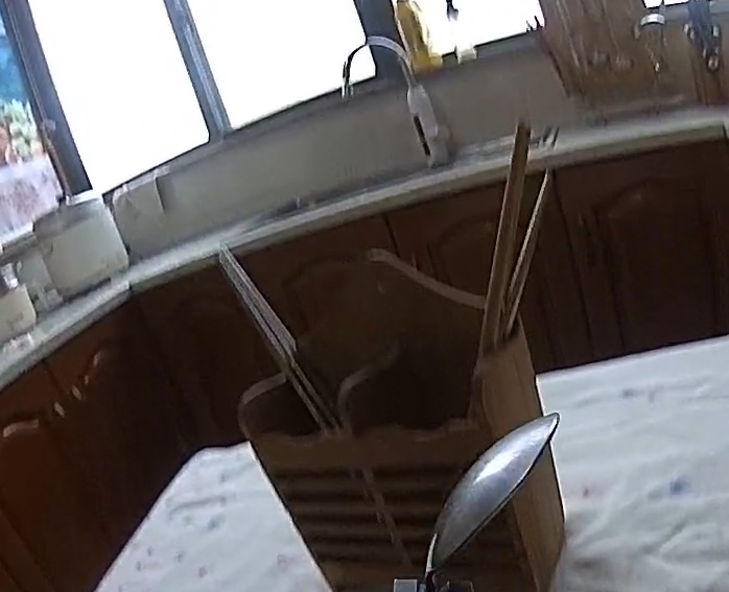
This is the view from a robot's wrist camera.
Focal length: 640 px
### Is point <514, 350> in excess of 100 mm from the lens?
yes

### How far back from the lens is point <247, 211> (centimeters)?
204.8 cm or so.

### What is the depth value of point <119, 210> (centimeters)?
The camera is 213.4 cm from point <119, 210>.

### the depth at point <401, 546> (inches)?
Around 12.9 in.

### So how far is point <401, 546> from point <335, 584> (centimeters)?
Estimated: 7.2 cm.

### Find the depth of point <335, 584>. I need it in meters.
0.371 m or so.

